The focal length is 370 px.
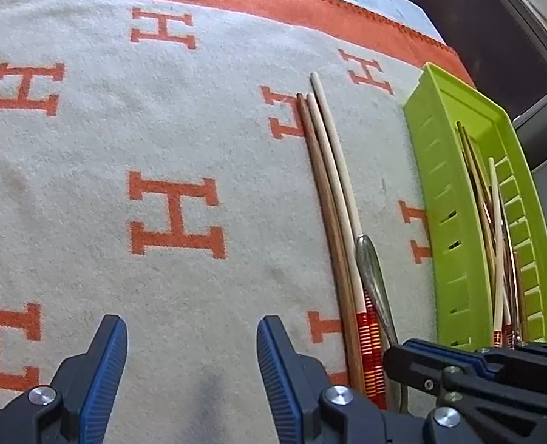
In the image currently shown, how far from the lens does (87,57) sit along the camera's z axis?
19.8cm

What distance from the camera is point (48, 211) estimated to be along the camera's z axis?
0.154 meters

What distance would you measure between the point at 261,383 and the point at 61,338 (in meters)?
0.093

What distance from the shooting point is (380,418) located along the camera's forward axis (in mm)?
74

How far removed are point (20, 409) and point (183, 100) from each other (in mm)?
190

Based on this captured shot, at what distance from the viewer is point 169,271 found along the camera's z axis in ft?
0.549

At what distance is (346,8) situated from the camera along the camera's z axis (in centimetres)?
34.7

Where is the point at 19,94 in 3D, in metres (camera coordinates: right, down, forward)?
(-0.143, -0.076, 0.170)

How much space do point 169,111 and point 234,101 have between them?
1.74 inches

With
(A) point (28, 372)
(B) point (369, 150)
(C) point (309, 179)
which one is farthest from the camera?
(B) point (369, 150)

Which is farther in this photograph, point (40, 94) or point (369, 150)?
point (369, 150)

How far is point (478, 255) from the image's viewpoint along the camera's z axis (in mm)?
198

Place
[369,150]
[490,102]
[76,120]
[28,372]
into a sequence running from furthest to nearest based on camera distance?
1. [490,102]
2. [369,150]
3. [76,120]
4. [28,372]

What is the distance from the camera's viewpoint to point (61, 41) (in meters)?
0.196

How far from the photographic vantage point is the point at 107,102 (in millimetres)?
191

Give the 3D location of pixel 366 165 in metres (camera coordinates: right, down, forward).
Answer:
(0.065, -0.038, 0.249)

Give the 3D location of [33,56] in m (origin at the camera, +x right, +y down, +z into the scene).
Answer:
(-0.147, -0.108, 0.184)

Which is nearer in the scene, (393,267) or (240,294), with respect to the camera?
(240,294)

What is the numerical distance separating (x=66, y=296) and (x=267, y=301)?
0.096 meters

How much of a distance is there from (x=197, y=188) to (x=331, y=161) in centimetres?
8.8

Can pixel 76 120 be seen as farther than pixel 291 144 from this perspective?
No

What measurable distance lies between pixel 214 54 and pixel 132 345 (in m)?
0.196

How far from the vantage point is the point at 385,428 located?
0.071 m
